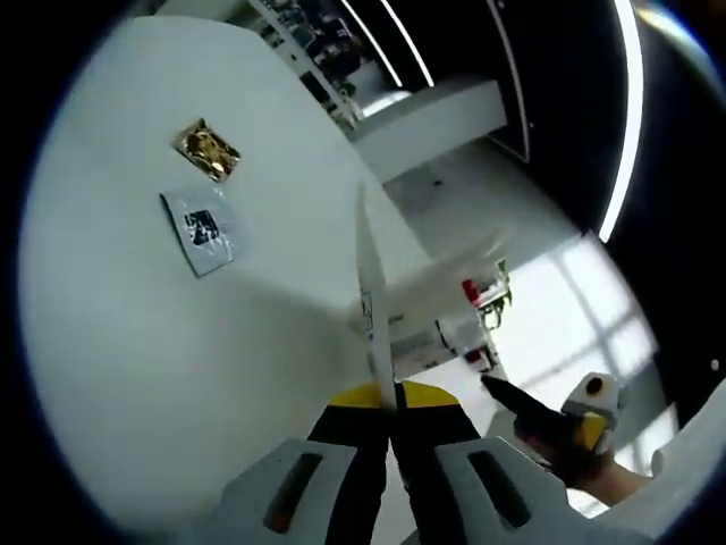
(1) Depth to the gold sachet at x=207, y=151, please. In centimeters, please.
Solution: 13.7 cm.
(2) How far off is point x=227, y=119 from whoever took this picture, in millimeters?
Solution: Maybe 176 mm.
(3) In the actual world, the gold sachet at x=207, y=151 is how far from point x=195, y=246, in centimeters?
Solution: My estimate is 9.9 cm.
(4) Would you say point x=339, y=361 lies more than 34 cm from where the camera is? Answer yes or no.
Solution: no
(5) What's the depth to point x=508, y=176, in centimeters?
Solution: It's 272.4 cm away.
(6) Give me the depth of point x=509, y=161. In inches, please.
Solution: About 110.4 in.
